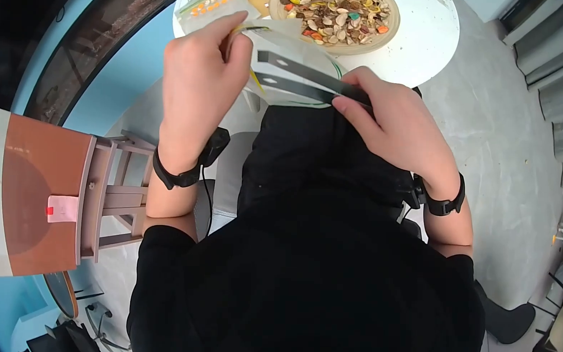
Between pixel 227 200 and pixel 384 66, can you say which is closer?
pixel 384 66

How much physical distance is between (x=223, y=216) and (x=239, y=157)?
0.607 feet

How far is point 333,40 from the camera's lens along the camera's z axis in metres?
0.37

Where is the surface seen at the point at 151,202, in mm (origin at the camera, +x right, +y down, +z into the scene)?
(-205, 42, 301)

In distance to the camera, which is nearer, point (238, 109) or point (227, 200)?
point (227, 200)

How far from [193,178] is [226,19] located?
0.18 meters

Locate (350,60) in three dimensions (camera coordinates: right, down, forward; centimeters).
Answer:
(14.2, -24.0, 39.7)

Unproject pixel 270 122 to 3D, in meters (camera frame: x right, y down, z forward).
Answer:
(-0.027, -0.123, 0.494)

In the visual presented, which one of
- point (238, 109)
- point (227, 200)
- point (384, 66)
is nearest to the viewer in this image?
point (384, 66)

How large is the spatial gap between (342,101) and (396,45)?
33.9 cm

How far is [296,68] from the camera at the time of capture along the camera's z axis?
23.9 cm

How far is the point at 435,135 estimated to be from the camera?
0.615 ft

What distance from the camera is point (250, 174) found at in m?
0.53

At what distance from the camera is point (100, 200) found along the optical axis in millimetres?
628

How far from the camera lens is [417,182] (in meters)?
0.26

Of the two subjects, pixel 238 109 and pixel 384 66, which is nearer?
pixel 384 66

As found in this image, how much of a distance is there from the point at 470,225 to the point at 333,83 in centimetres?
31.6

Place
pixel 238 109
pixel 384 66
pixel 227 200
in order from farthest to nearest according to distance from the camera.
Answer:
1. pixel 238 109
2. pixel 227 200
3. pixel 384 66

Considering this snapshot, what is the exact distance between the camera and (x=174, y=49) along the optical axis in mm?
137

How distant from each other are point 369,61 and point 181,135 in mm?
400

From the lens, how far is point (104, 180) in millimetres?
633

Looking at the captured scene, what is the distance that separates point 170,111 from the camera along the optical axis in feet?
0.56

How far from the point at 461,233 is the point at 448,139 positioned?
0.91m
